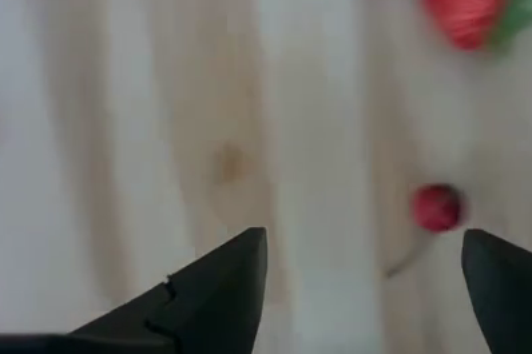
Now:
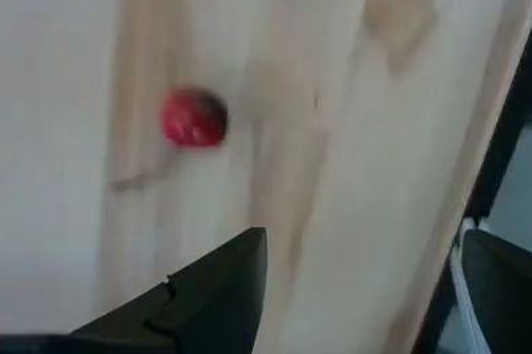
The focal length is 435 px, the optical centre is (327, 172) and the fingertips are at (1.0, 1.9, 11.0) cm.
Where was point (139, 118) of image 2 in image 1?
[395, 217]
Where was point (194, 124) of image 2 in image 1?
[443, 212]
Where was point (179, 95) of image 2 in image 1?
[421, 192]
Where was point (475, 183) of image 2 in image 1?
out of view
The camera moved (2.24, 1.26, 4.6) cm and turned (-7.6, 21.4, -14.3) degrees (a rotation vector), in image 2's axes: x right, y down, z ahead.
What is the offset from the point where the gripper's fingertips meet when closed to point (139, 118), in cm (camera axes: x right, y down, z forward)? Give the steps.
Match in image 1: (395, 217)
Lens distortion: small
Without the rotation = (395, 217) rotated by (7.6, -21.4, 14.3) degrees = (226, 154)
Shift in x = 226 − 139 = 87 px
Pixels from centre = 226 − 327 = -101 px
Depth = (focal length × move right − pixels from centre × move ahead) / shift = (435 × 2.24 − (-101) × 4.6) / 87 = (974.4 − (-464.6)) / 87 = 1439 / 87 = 16.5 cm
Right of the camera = (x − centre x) × depth / focal length = (139 − 327) × 16.5 / 435 = -7.1 cm
Down from the camera = (y − centre y) × depth / focal length = (118 − 172) × 16.5 / 435 = -2.0 cm
Offset = (right, down, depth) − fingertips = (-7.1, -2.0, 16.5) − (1.0, 1.9, 11.0) = (-8.1, -3.9, 5.5) cm
Between the fingers? no
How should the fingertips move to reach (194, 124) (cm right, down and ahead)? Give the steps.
Match in image 1: (443, 212)
Lens distortion: small
Without the rotation = (443, 212) rotated by (7.6, -21.4, 14.3) degrees = (273, 160)
Shift in x = 273 − 194 = 79 px
Pixels from centre = 273 − 327 = -54 px
Depth = (focal length × move right − pixels from centre × move ahead) / shift = (435 × 2.24 − (-54) × 4.6) / 79 = (974.4 − (-248.4)) / 79 = 1222.8 / 79 = 15.5 cm
Right of the camera = (x − centre x) × depth / focal length = (194 − 327) × 15.5 / 435 = -4.7 cm
Down from the camera = (y − centre y) × depth / focal length = (124 − 172) × 15.5 / 435 = -1.7 cm
Offset = (right, down, depth) − fingertips = (-4.7, -1.7, 15.5) − (1.0, 1.9, 11.0) = (-5.7, -3.6, 4.5) cm
Between the fingers? no
